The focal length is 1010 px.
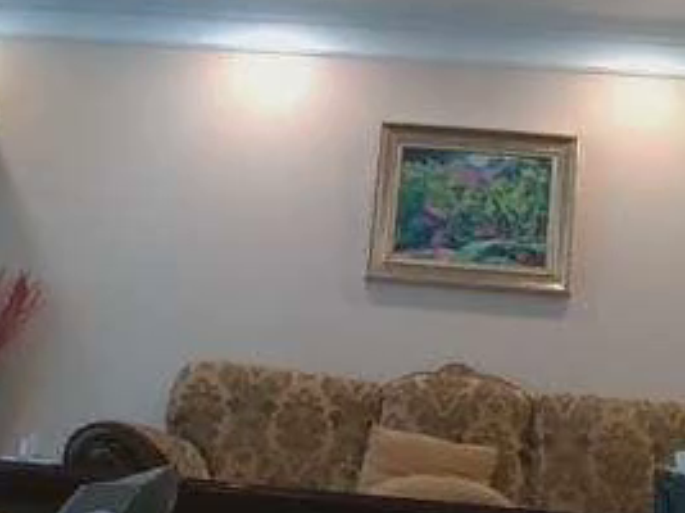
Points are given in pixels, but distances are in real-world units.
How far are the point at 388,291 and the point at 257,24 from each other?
1.31m

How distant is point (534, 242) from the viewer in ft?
13.19

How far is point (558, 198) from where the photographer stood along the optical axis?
4054 mm

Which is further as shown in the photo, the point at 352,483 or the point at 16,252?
the point at 16,252

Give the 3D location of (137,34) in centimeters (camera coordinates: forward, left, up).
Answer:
(440.0, 89.1, 96.9)

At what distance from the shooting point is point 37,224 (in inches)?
165.63

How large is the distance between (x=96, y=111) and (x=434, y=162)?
1462mm

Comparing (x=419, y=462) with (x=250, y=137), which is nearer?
(x=419, y=462)

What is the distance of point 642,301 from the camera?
392.8 centimetres

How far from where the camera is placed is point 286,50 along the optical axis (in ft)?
14.21

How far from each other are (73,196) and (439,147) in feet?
5.05

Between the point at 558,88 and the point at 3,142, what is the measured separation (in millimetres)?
2358

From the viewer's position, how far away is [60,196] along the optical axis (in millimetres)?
4233

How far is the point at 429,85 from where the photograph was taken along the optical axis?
4.24 meters

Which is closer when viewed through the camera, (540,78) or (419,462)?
(419,462)

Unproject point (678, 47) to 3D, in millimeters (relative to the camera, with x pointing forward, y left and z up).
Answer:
(4187, -1416, 883)

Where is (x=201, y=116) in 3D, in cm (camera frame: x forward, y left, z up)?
(428.0, 59.5, 59.4)

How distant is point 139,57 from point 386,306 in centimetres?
153.7

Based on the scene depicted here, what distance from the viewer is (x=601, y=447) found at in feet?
11.38

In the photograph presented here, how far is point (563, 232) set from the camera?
4020mm

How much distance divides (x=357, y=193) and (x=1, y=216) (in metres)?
1.49
